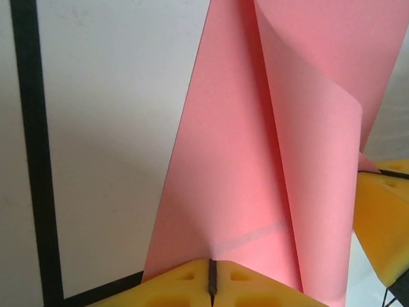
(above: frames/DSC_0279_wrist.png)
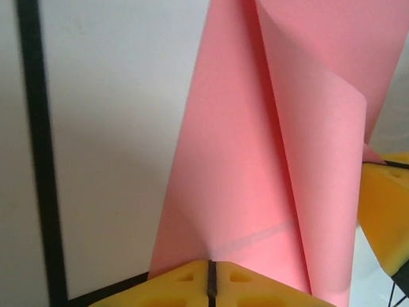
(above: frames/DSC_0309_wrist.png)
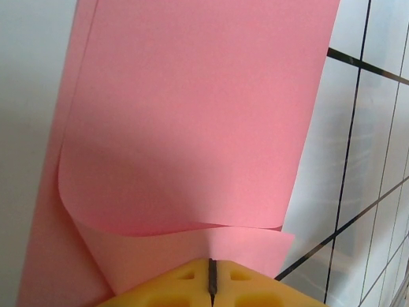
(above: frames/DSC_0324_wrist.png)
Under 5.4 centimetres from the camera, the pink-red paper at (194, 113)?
No
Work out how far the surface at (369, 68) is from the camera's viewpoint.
18.2 centimetres
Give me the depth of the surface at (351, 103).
16.9 centimetres
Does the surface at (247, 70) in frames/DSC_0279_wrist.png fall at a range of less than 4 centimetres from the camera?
No
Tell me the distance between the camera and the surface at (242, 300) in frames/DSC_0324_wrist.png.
7.0 centimetres
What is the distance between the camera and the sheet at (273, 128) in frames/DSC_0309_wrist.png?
9.7 centimetres
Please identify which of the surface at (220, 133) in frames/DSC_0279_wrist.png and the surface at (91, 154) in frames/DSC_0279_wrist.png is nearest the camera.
The surface at (91, 154) in frames/DSC_0279_wrist.png
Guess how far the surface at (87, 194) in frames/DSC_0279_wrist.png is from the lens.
6.6 centimetres
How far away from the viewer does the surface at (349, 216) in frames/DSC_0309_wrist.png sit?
10.4 centimetres
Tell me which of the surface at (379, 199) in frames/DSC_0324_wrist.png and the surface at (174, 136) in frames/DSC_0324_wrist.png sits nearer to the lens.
The surface at (174, 136) in frames/DSC_0324_wrist.png
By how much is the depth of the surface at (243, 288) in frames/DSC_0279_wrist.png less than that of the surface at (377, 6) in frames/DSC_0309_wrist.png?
4.6 centimetres
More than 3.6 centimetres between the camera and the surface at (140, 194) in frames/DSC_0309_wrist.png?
Yes
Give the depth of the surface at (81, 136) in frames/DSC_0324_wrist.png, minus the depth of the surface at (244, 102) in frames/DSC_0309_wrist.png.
-2.7 centimetres
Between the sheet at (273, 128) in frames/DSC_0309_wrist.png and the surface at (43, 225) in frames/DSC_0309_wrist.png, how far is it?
6.7 centimetres
